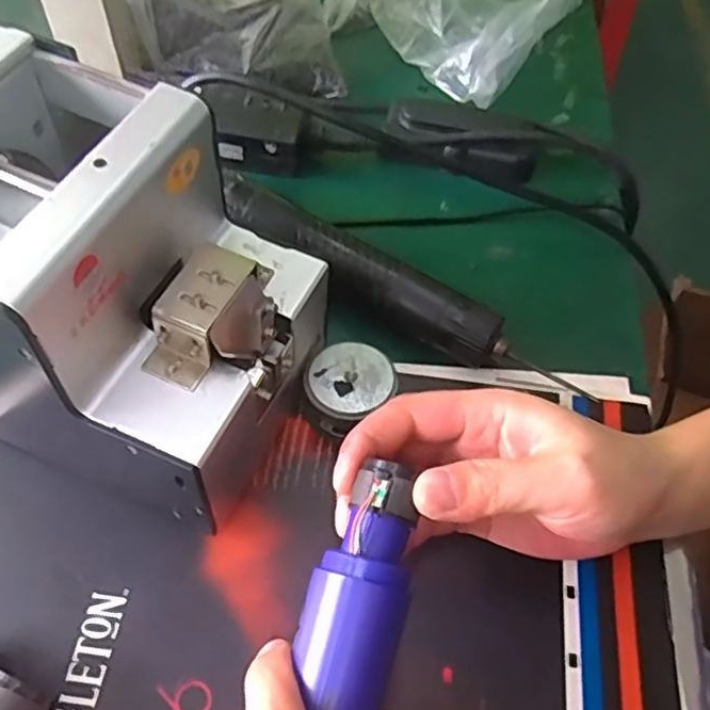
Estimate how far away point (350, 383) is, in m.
0.352
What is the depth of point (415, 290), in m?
0.385
